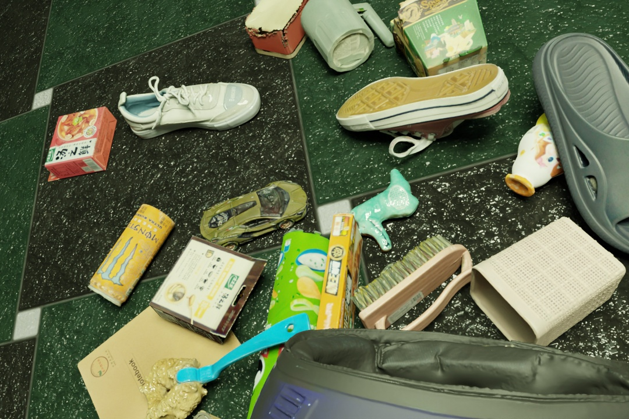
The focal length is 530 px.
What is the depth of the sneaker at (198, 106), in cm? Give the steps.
Edge pixels: (118, 109), (259, 93)
Real span parallel to the image plane ≈ 23.2 cm
Apparent span = sqrt((259 - 118)^2 + (109 - 93)^2) = 142 px
Depth = focal length * real span / apparent span = 530 * 23.2 / 142 = 86.6 cm
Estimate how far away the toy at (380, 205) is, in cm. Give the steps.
Edge pixels: (360, 232), (409, 183)
Real span parallel to the image plane ≈ 8.9 cm
Apparent span = sqrt((409 - 360)^2 + (232 - 183)^2) = 69 px
Depth = focal length * real span / apparent span = 530 * 8.9 / 69 = 68.4 cm
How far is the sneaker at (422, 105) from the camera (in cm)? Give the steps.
Edge pixels: (354, 131), (491, 63)
Real span parallel to the image plane ≈ 20.2 cm
Apparent span = sqrt((491 - 354)^2 + (131 - 63)^2) = 153 px
Depth = focal length * real span / apparent span = 530 * 20.2 / 153 = 70.0 cm
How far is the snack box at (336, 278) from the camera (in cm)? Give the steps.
Edge pixels: (350, 213), (334, 328)
Real span parallel to the image plane ≈ 13.7 cm
Apparent span = sqrt((350 - 334)^2 + (328 - 213)^2) = 116 px
Depth = focal length * real span / apparent span = 530 * 13.7 / 116 = 62.6 cm
